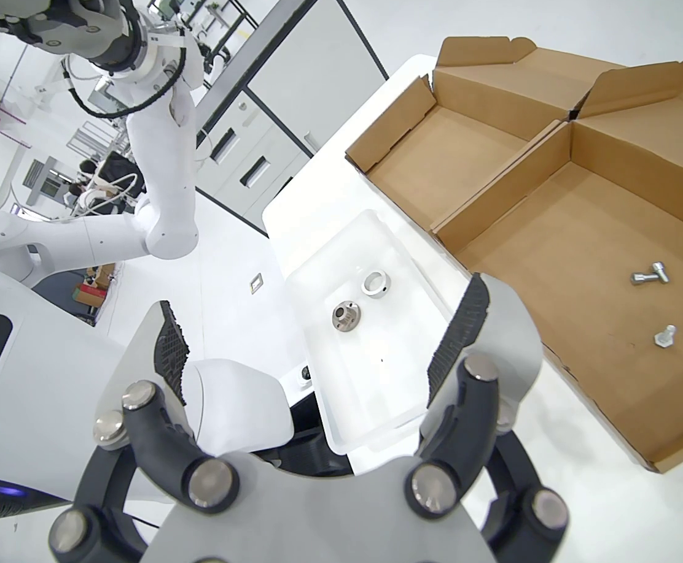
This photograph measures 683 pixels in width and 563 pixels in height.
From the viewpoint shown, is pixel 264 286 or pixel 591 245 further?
pixel 264 286

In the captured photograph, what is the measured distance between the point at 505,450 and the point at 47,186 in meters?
7.46

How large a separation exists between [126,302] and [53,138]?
3.75 meters

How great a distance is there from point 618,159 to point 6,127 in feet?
26.22

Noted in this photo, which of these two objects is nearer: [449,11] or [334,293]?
[334,293]

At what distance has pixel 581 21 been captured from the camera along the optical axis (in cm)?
129.9

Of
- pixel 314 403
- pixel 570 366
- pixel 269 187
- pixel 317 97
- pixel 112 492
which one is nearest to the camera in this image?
pixel 112 492

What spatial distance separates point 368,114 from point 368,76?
37.6 centimetres

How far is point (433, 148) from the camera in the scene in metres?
0.57

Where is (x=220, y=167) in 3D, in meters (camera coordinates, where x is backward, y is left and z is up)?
(-0.983, 0.427, 0.390)

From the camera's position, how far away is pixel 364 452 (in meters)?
0.41

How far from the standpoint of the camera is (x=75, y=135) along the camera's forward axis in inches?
192.75

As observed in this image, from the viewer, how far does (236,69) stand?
2.985 ft

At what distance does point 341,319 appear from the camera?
50.5 centimetres

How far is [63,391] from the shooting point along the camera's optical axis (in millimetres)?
312

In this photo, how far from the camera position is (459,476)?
0.200ft

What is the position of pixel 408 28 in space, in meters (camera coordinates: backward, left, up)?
(-2.215, -0.502, 1.948)

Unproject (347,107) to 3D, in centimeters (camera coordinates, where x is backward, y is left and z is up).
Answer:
(-104.4, -0.9, 62.3)

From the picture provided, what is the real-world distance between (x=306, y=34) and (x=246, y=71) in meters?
0.21

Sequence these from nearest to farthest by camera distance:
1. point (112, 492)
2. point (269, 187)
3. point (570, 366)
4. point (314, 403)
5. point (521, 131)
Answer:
point (112, 492), point (570, 366), point (521, 131), point (314, 403), point (269, 187)

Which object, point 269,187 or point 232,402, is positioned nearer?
point 232,402

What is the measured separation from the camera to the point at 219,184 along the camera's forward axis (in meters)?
1.03

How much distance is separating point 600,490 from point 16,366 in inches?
23.78
